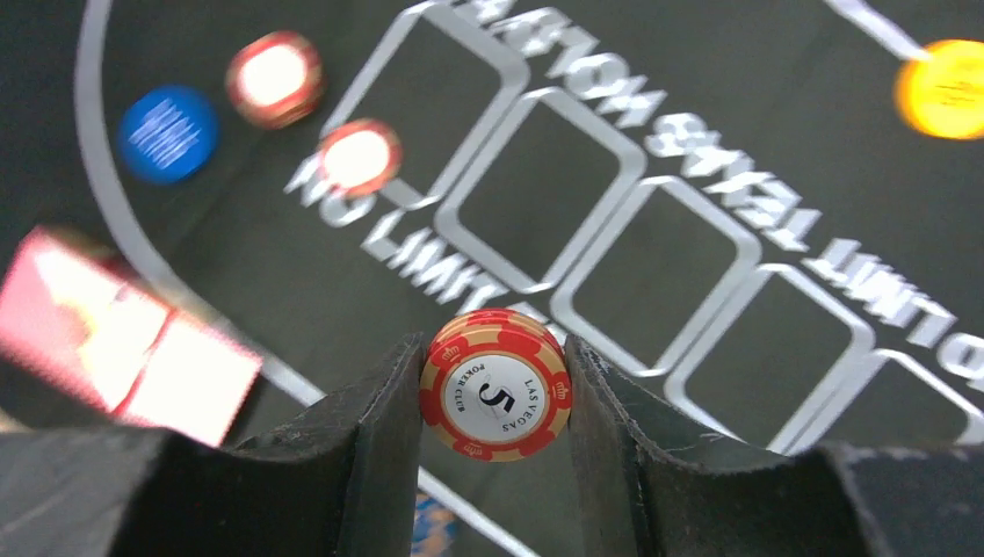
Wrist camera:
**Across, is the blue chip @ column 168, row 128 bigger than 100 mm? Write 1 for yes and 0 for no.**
0

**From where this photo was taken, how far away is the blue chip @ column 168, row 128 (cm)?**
27.8

